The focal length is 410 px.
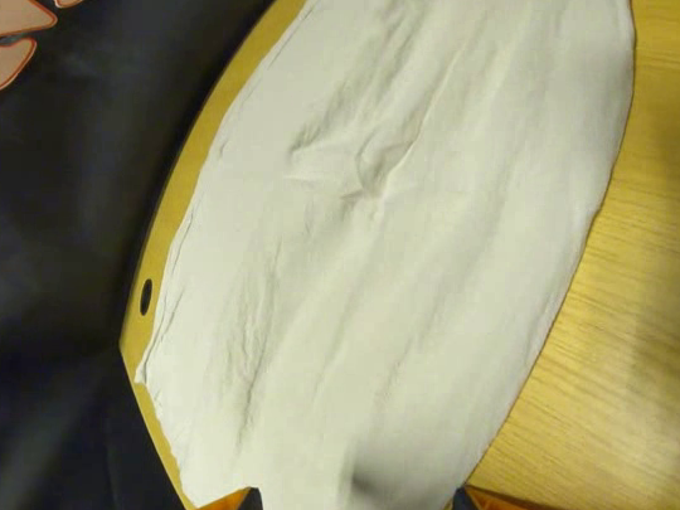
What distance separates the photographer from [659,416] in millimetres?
78

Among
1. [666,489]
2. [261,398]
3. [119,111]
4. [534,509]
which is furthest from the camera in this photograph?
[119,111]

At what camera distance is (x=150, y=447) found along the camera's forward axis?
22.47 inches

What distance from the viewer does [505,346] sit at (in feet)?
0.398

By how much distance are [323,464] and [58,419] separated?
578 millimetres

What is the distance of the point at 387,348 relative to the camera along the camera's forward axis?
0.155m

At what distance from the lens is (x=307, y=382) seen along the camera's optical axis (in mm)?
186

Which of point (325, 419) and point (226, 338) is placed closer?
point (325, 419)

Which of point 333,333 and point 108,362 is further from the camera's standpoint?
point 108,362

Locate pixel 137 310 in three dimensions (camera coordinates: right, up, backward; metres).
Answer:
(-0.299, -0.080, -0.538)

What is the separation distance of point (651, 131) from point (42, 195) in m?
0.642

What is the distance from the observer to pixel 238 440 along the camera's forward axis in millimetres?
222

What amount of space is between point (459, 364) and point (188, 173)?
49.2 centimetres

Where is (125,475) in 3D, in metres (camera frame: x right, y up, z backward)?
(-0.391, -0.411, -0.532)

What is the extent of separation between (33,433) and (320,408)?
0.592m

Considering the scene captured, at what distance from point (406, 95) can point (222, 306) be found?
0.669ft

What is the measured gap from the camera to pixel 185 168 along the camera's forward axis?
0.535 meters

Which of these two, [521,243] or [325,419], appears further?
[325,419]

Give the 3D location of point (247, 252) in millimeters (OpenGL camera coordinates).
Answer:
(-64, 3, -275)

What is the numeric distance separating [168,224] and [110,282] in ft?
0.552

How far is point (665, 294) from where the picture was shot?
88 mm

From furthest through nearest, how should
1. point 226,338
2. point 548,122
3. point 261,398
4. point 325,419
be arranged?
1. point 226,338
2. point 261,398
3. point 325,419
4. point 548,122

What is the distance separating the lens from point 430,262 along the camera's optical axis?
0.496ft
